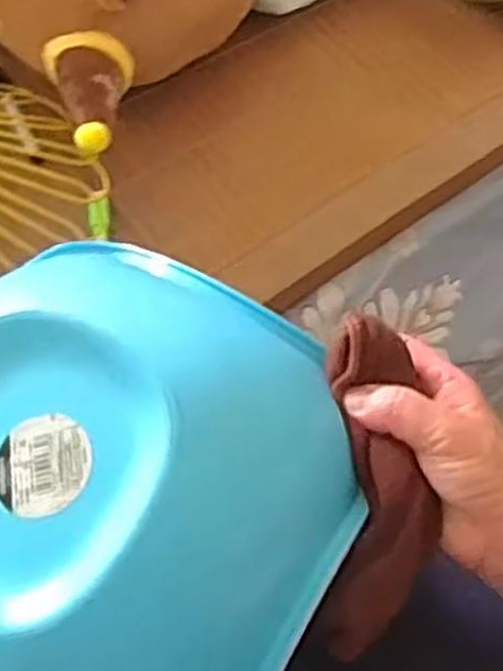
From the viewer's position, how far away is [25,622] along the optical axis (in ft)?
1.14

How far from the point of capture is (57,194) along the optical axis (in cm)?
60.0

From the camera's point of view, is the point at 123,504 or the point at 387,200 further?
the point at 387,200

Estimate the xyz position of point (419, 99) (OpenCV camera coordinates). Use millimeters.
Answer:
(144, -203, 693)

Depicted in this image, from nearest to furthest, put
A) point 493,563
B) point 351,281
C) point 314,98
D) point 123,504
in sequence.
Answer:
point 123,504
point 493,563
point 351,281
point 314,98

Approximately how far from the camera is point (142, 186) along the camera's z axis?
2.096ft

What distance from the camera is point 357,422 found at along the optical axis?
16.74 inches

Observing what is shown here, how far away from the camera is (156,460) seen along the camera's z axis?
1.209 feet

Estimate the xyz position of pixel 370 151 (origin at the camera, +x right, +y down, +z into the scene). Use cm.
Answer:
(9.9, -15.3, 67.5)

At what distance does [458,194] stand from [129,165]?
26.5 cm

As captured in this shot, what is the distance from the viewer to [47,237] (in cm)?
56.9

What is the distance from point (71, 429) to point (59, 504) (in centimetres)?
3.2

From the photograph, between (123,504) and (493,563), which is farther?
(493,563)

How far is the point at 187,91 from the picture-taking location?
2.228 feet

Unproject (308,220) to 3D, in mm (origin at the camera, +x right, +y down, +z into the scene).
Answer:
(44, -90, 645)

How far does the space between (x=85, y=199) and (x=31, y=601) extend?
0.33 meters

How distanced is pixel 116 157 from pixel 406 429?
0.34 meters

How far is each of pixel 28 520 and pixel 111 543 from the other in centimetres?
4.0

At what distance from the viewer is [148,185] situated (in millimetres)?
640

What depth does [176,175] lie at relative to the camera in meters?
0.65

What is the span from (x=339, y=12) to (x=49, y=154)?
29.4 centimetres

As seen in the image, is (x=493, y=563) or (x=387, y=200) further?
(x=387, y=200)

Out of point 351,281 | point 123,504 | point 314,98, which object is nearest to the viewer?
point 123,504
